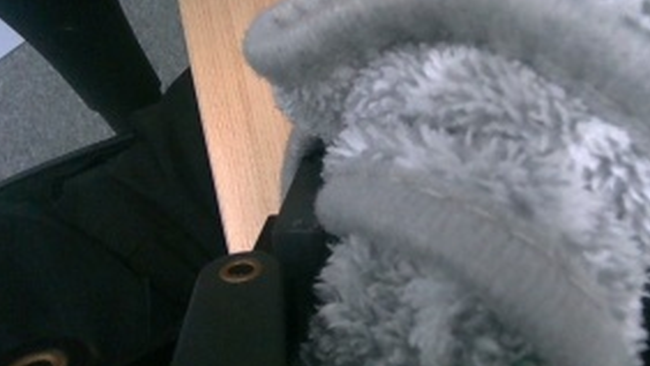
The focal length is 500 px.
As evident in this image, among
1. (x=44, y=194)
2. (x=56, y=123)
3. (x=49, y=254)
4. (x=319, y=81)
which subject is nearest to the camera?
(x=319, y=81)

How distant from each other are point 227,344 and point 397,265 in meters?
0.024

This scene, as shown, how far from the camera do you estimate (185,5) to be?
232 millimetres

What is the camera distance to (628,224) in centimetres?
6.2

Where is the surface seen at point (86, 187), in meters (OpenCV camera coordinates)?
(-0.138, 0.002, 0.312)

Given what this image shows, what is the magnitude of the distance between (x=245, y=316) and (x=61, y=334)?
230 mm

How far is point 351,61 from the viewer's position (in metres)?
0.078

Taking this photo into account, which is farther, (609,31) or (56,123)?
(56,123)

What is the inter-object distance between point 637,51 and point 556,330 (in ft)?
0.125

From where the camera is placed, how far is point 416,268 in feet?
0.227

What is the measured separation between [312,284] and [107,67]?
14.42 inches

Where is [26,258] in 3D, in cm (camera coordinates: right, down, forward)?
(-15.1, 3.8, 27.7)

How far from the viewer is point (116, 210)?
29.7 centimetres

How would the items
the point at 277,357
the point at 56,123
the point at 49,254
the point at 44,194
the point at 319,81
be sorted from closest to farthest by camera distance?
the point at 277,357 → the point at 319,81 → the point at 49,254 → the point at 44,194 → the point at 56,123

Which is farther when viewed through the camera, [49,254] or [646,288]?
[49,254]

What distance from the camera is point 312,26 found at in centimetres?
7.6

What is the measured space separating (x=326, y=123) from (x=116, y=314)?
22.2 cm

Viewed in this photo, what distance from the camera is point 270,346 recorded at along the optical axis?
0.062 m

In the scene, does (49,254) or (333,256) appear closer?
(333,256)

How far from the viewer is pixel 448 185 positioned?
67 mm

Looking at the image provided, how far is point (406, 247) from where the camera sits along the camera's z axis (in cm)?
6.8

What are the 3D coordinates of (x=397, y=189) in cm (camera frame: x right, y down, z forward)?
(1.0, 0.1, 6.9)
